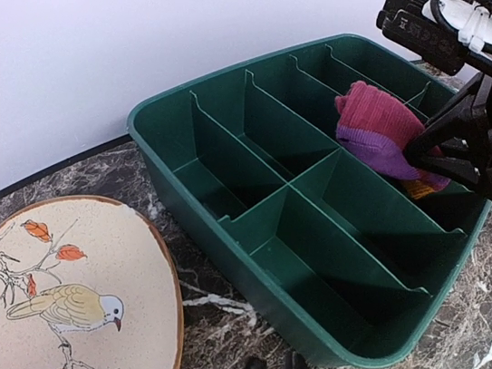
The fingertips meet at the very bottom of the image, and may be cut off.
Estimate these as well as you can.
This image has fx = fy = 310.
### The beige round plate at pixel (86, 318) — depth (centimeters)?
18.4 centimetres

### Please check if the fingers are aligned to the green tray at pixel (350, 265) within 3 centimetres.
no

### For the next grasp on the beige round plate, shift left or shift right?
left

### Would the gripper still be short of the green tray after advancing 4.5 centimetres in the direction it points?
yes

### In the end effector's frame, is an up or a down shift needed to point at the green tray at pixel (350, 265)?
down

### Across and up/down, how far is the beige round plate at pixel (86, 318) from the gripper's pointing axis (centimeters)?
left 13.1 centimetres and down 6.6 centimetres

